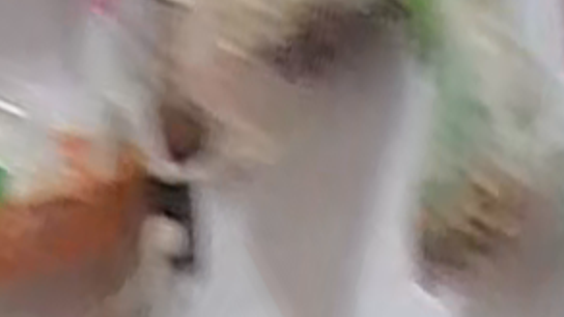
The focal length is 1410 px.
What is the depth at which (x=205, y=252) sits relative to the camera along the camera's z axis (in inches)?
53.64

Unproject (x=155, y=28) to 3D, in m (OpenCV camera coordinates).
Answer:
(-0.114, -0.117, 1.273)

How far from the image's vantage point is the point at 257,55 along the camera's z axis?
3.698 feet

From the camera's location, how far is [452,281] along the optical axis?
1.011m

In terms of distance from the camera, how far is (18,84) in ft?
5.242

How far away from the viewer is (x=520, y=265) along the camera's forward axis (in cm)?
94.5

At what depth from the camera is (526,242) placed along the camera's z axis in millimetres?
917

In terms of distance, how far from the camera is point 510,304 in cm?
99.1

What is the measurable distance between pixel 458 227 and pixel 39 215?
627 mm

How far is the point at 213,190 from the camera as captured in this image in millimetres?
1346

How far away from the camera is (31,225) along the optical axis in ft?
4.788

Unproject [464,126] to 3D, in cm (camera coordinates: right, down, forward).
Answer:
(11.9, -2.1, 94.0)

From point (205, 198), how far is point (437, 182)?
0.420 metres

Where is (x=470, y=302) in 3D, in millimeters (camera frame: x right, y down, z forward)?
(135, 103, 1019)

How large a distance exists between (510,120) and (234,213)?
16.70 inches
